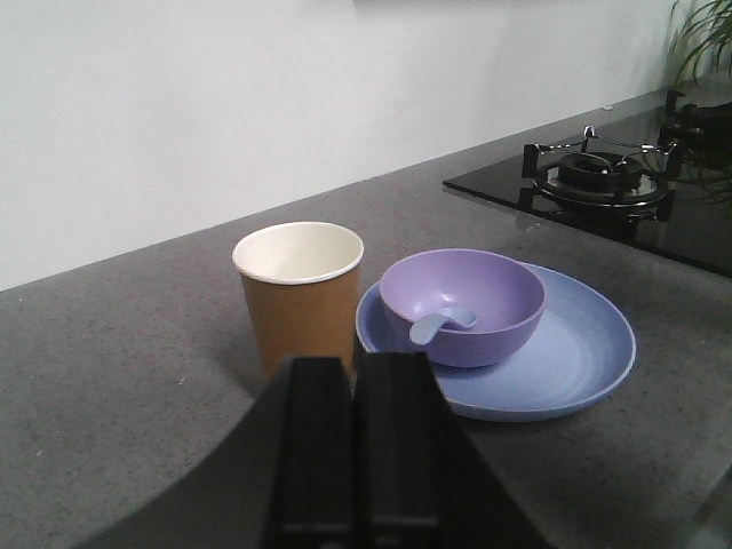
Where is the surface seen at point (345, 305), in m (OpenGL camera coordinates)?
(-0.004, -0.037, -0.377)

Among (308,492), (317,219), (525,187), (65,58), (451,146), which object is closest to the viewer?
(308,492)

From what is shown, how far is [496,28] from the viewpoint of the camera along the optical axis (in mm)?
979

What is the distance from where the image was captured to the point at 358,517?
0.241 ft

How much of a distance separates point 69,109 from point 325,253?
0.358 metres

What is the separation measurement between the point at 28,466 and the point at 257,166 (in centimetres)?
46.9

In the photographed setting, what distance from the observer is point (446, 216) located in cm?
72.2

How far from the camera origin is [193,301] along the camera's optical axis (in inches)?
22.02

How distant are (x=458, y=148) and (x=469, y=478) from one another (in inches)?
38.42

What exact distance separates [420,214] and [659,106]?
85.2 centimetres

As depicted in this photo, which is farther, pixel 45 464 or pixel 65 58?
pixel 65 58

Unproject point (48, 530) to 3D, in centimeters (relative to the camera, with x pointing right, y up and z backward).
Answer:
(-17.7, -16.4, -33.3)

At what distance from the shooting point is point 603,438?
0.383m

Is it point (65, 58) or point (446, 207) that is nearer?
point (65, 58)

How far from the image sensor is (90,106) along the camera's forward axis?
60.3 centimetres

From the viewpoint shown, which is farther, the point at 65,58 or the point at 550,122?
the point at 550,122

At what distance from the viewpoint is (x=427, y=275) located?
518 millimetres

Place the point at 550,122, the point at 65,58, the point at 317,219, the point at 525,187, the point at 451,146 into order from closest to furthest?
the point at 65,58 → the point at 317,219 → the point at 525,187 → the point at 451,146 → the point at 550,122

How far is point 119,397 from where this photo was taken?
0.436 metres

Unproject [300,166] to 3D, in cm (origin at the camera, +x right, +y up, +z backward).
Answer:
(-7.3, 12.1, -80.3)

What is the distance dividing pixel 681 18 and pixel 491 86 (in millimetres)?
739

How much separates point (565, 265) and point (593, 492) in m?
0.302

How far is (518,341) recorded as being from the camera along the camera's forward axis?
426 mm
